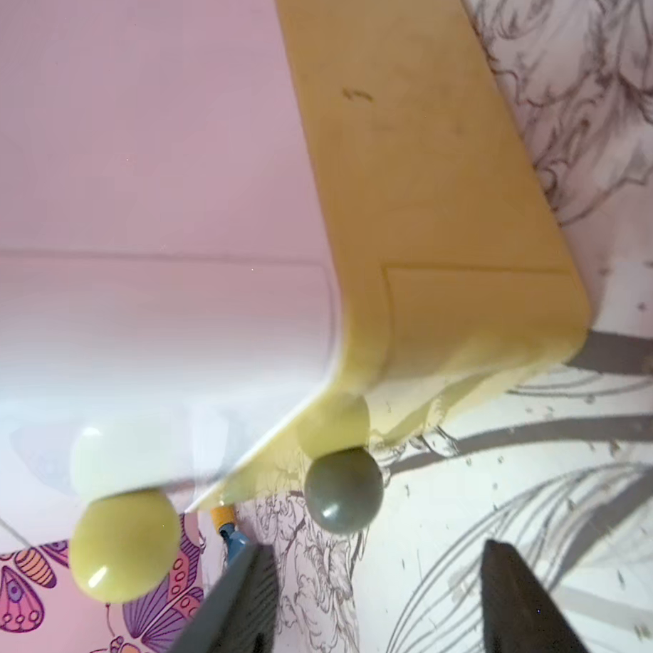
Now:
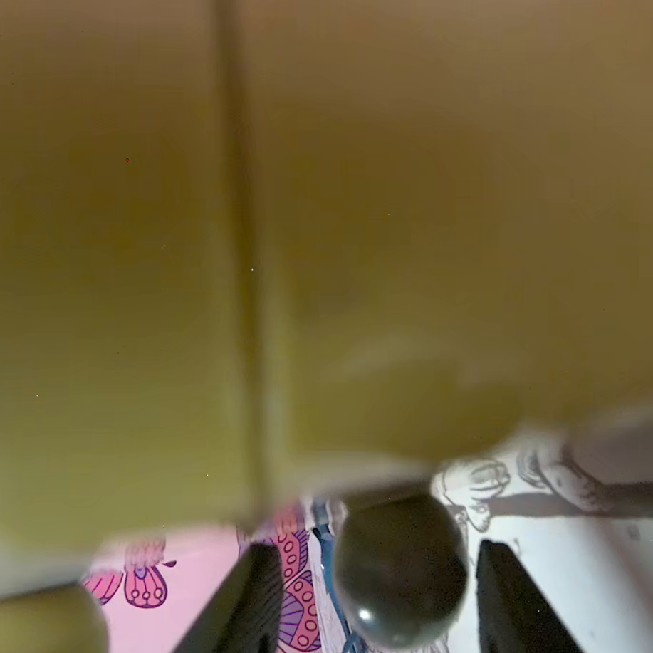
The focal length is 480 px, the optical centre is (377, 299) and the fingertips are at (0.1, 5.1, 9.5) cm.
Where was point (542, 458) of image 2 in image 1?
[425, 431]
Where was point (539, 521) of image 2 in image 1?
[421, 470]
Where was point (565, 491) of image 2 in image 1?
[436, 448]
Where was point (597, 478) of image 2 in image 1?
[453, 437]
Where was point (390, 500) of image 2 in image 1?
[346, 446]
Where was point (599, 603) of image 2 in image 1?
[451, 506]
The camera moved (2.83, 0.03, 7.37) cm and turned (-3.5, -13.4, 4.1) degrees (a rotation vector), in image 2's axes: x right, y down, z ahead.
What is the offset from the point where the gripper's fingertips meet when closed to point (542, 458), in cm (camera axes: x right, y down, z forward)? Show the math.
In image 1: (425, 431)
Lens distortion: small
Corrected for the turn = (425, 431) rotated by (3.5, 13.4, -4.1) degrees = (550, 398)
Parallax in y = 398 - 458 = -60 px
Pixels from centre = 398 - 299 = 99 px
Depth = (focal length * move down - pixels from centre * move ahead) / parallax = (480 * 0.03 - 99 * 7.37) / (-60) = (14.4 - 729.63) / (-60) = -715.23 / (-60) = 11.9 cm
Right of the camera ~ 4.1 cm
Down from the camera ~ 3.7 cm
Offset = (right, down, depth) - fingertips = (4.1, 3.7, 11.9) - (0.1, 5.1, 9.5) = (4.0, -1.4, 2.4) cm
Is that point where the fingertips would close? no
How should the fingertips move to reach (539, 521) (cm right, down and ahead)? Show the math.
In image 1: (421, 470)
Lens distortion: small
Corrected for the turn = (421, 470) rotated by (3.5, 13.4, -4.1) degrees = (549, 438)
Parallax in y = 438 - 521 = -83 px
Pixels from centre = 438 - 299 = 139 px
Depth = (focal length * move down - pixels from centre * move ahead) / parallax = (480 * 0.03 - 139 * 7.37) / (-83) = (14.4 - 1024.43) / (-83) = -1010.03 / (-83) = 12.2 cm
Right of the camera ~ 4.1 cm
Down from the camera ~ 5.3 cm
Offset = (right, down, depth) - fingertips = (4.1, 5.3, 12.2) - (0.1, 5.1, 9.5) = (4.0, 0.2, 2.7) cm
Is that point where the fingertips would close? no
